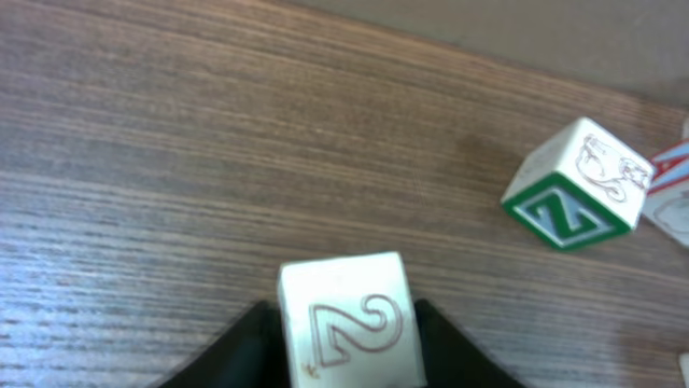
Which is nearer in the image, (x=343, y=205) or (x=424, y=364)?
(x=424, y=364)

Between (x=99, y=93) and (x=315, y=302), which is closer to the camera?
(x=315, y=302)

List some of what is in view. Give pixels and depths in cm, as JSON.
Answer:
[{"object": "brown wooden table", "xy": [162, 162], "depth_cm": 11.4}]

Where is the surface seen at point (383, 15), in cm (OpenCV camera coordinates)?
(1.8, -8.2, 16.0)

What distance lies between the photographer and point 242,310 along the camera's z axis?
10.1 centimetres

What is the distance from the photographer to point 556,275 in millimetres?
131

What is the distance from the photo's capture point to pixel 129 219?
0.10 metres

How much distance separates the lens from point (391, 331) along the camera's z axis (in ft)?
0.26

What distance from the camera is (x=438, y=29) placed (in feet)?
0.54

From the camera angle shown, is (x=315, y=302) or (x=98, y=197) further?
(x=98, y=197)

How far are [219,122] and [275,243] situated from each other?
49mm

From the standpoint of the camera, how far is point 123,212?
105mm

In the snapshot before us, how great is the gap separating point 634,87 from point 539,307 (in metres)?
0.14

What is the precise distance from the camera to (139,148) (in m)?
0.11

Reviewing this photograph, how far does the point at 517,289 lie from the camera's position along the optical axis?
125 mm

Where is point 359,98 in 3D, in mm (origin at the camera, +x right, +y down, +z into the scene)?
(6, -40, 144)

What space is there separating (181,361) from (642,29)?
0.22 m
